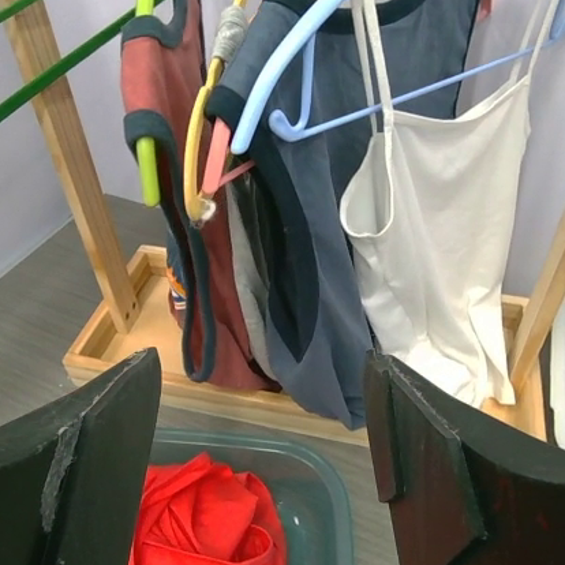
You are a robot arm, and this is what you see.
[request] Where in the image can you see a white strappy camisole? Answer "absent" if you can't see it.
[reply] (434, 238)
